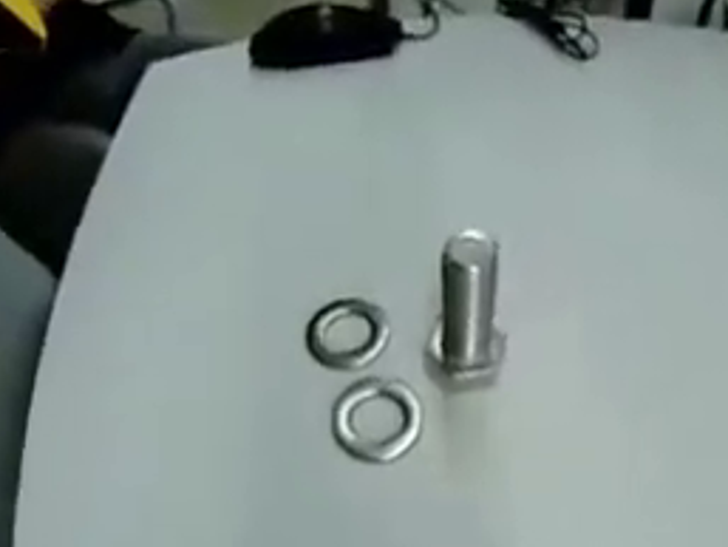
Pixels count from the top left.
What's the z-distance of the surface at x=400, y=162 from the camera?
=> Roughly 34.1 centimetres.
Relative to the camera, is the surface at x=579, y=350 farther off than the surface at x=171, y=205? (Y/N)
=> N.
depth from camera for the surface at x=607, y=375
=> Roughly 23.5 centimetres.
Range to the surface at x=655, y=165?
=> Roughly 32.6 centimetres.
